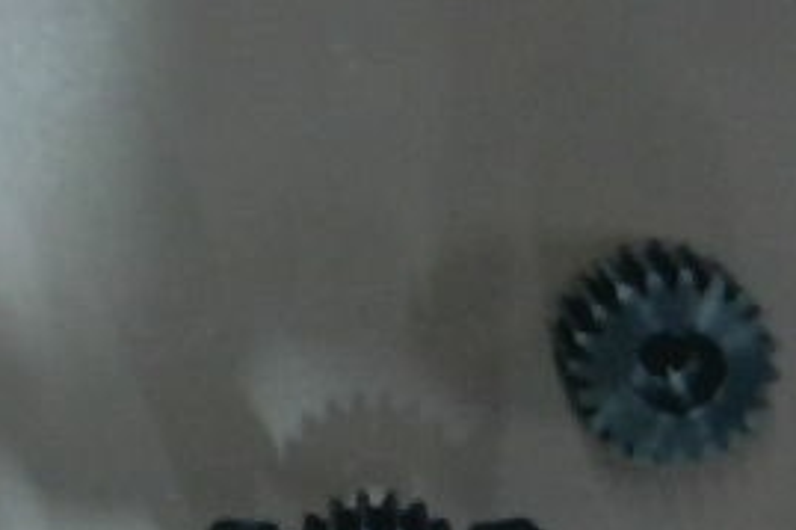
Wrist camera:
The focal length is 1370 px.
**Question:** Planning a pinch grasp: is the small black bearing gear @ (664, 344) narrower than the 4 centimetres finger gap? Reply YES or NO.
**Answer:** YES.

**Question:** Distance of the small black bearing gear @ (664, 344) from the lens? A rough figure will do. Don't use digits.
**Answer:** Fifteen centimetres.

